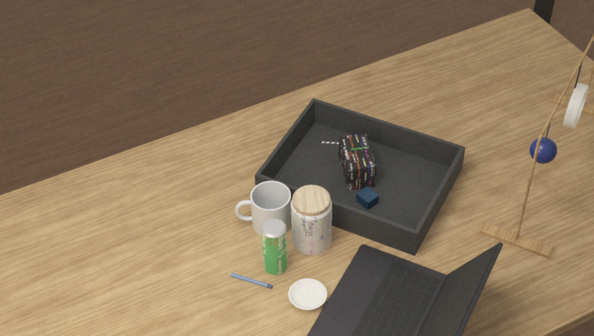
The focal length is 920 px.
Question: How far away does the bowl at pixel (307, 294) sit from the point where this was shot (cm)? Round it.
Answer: 196 centimeters

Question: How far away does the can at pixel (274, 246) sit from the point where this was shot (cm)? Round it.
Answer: 193 centimeters

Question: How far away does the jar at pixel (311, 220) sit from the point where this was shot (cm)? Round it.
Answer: 195 centimeters

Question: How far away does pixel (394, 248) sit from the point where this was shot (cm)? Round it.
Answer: 205 centimeters

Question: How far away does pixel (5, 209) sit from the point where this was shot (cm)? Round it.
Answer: 216 centimeters

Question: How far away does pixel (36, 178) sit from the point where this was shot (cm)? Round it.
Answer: 341 centimeters

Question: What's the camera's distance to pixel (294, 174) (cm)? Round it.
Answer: 221 centimeters

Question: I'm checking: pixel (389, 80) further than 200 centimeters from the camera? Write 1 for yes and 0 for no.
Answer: 1

